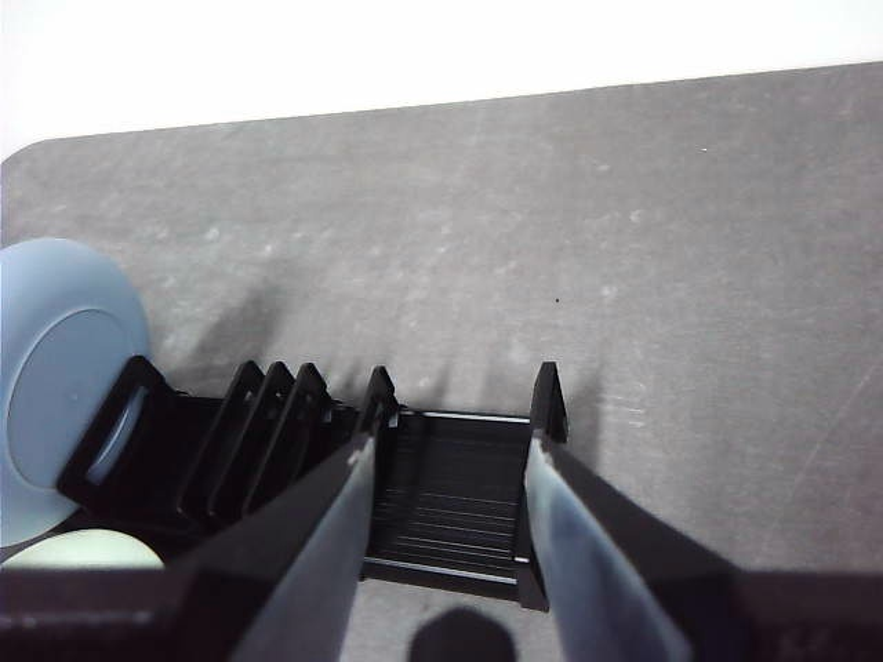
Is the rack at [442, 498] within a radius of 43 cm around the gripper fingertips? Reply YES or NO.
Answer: YES
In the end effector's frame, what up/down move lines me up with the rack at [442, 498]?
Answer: down by 17.5 cm
